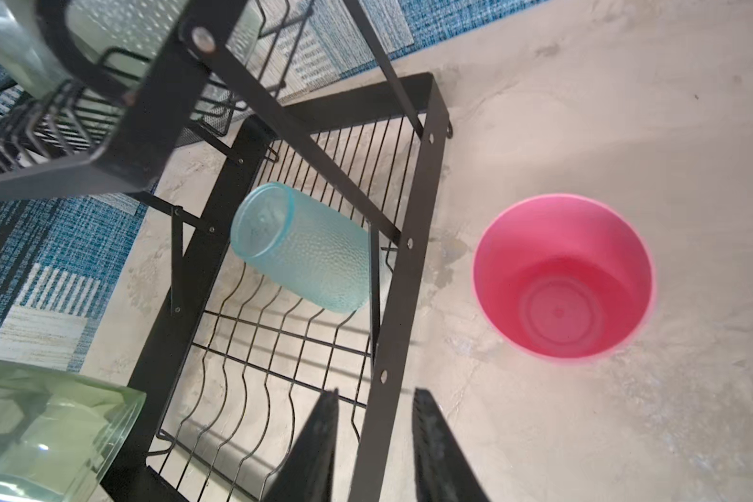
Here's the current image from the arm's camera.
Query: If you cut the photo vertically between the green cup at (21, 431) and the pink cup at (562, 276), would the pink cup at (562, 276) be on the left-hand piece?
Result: no
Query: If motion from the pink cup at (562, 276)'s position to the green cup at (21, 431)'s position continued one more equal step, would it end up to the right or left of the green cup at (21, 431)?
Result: left
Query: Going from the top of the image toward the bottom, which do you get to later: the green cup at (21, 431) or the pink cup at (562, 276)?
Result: the green cup
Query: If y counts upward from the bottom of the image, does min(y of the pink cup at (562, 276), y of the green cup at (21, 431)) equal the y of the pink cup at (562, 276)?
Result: no
